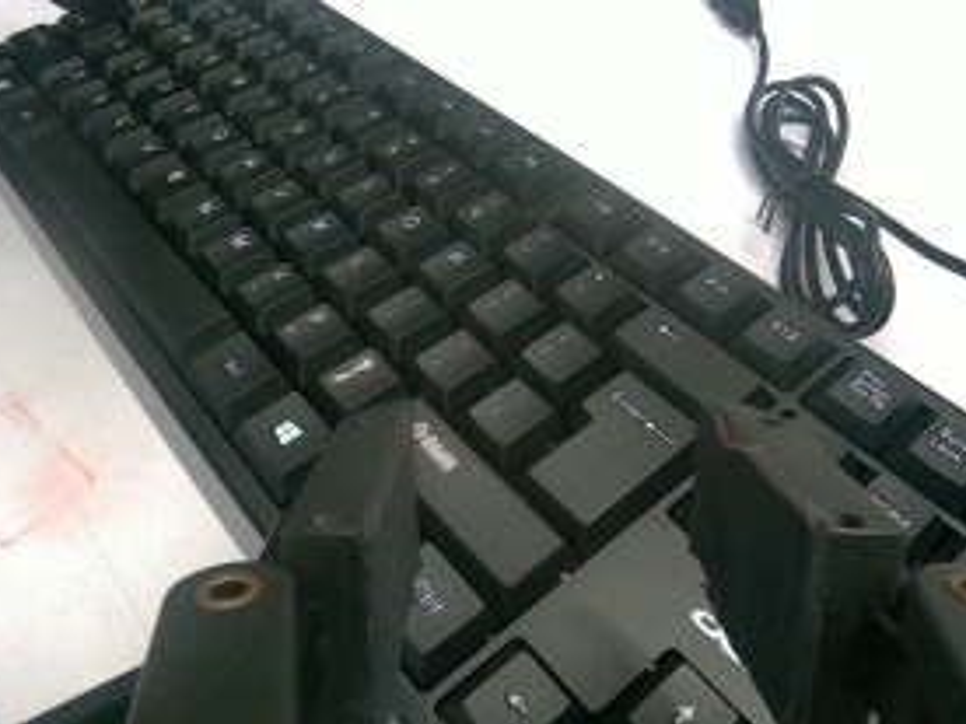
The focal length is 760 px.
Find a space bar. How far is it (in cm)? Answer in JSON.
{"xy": [176, 309], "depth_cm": 18.2}
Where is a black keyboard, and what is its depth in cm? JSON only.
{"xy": [337, 246], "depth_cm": 19.2}
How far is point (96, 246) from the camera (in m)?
0.20
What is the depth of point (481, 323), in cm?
17.3
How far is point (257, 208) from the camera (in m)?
0.20
